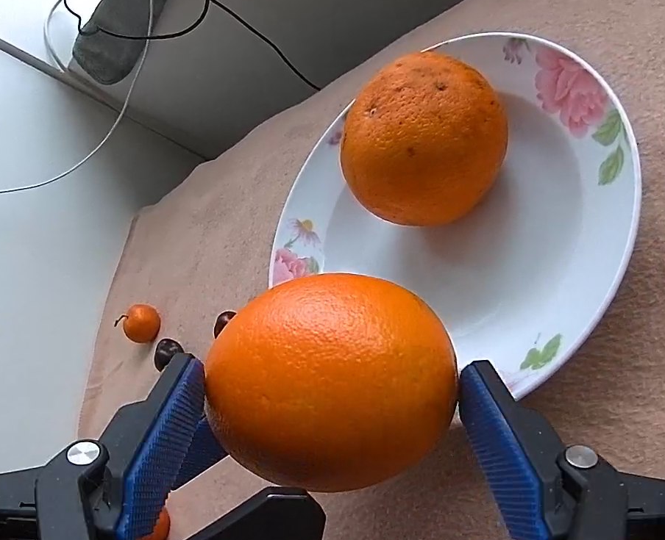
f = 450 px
Question: For this image, determine the depth of point (x=377, y=189).
Answer: 170 mm

Question: For this image, determine the depth of point (x=660, y=247).
Answer: 126 mm

Question: For this image, determine the depth of point (x=133, y=184).
Answer: 578 mm

Question: For this image, determine the depth of point (x=386, y=106).
Answer: 162 mm

Question: For this image, determine the depth of point (x=117, y=79).
Answer: 505 mm

Question: For this image, determine the depth of point (x=318, y=245).
Answer: 233 mm

Question: I want to know how far point (x=351, y=256) is from the camera.
Answer: 228 mm

